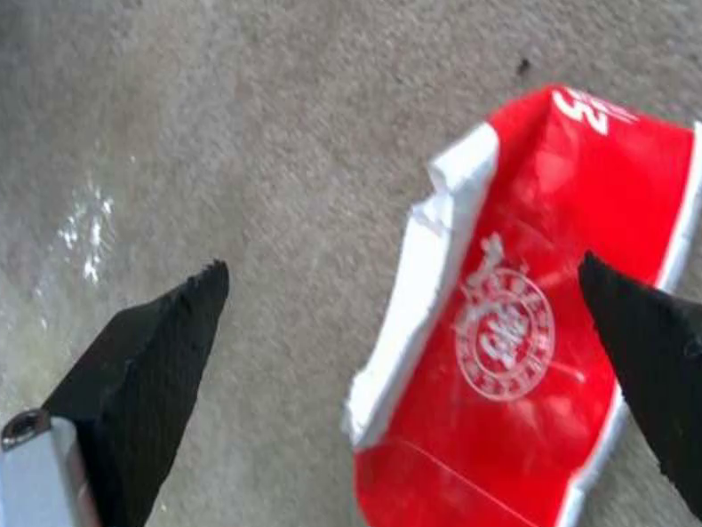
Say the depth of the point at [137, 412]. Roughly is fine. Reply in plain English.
That's 83mm.

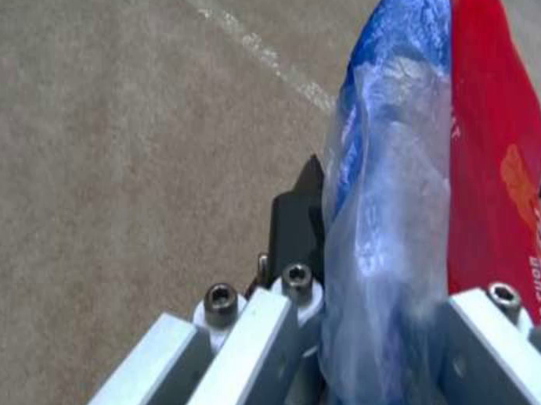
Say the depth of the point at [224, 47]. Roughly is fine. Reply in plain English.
That's 626mm.

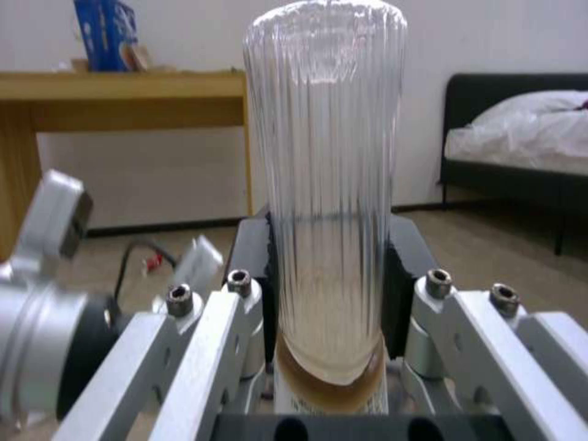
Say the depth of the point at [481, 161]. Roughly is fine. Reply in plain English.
That's 2080mm.

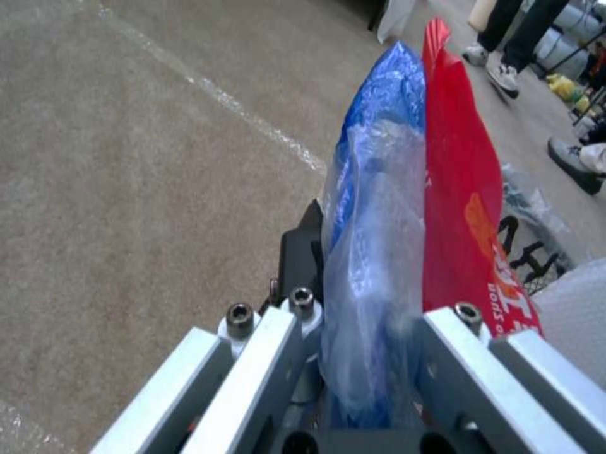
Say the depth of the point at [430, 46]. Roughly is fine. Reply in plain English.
That's 98mm.

